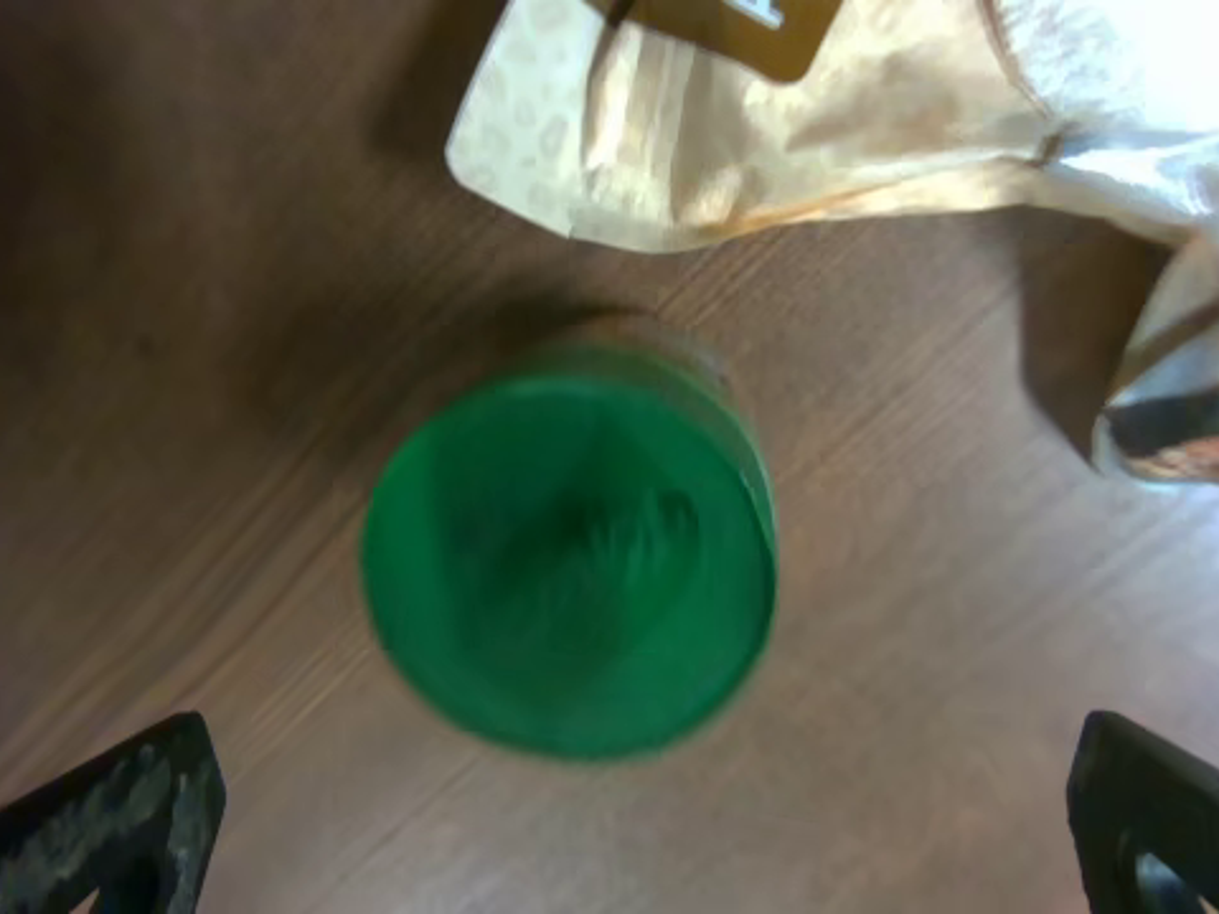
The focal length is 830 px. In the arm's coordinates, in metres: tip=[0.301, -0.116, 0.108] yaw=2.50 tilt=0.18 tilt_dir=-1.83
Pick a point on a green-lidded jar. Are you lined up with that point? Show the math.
Green-lidded jar: at (570, 524)
Spot straight below the gripper: (665, 623)
Error right in the picture ≈ -0.015 m
Error up in the picture ≈ 0.016 m
Picture right, in the arm's axes = (cos(yaw), sin(yaw)) = (cos(2.50), sin(2.50)) = (-0.801, 0.598)
Picture up, in the arm's axes = (-sin(yaw), cos(yaw)) = (-0.598, -0.801)
Move = error right × picture right + error up × picture up = -0.015 × (-0.801, 0.598) + 0.016 × (-0.598, -0.801) = (0.002, -0.022) m
Target = tip + move = (0.301, -0.116) + (0.002, -0.022) = (0.303, -0.138) m
Length of the move = √(0.002² + (-0.022)²) = 0.022 m
Lined up (within 0.02 m)? 0.022 ≥ 0.02, so no
